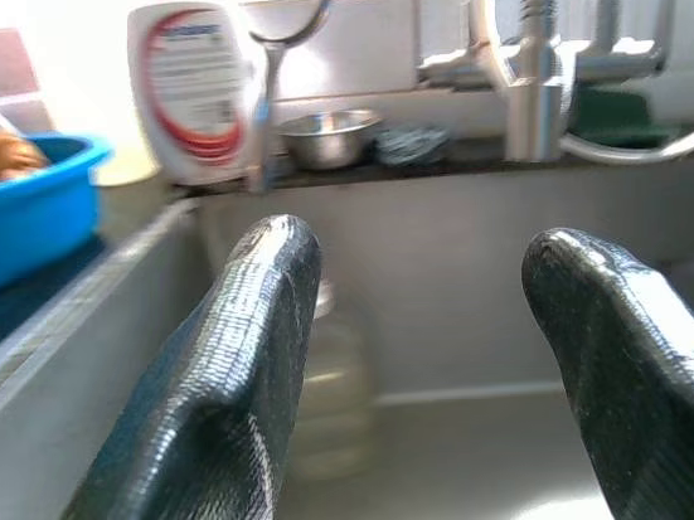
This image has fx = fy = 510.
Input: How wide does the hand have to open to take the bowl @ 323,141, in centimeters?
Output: I'd put it at 7.1 centimeters.
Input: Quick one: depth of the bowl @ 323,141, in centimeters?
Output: It's about 39.2 centimeters away.
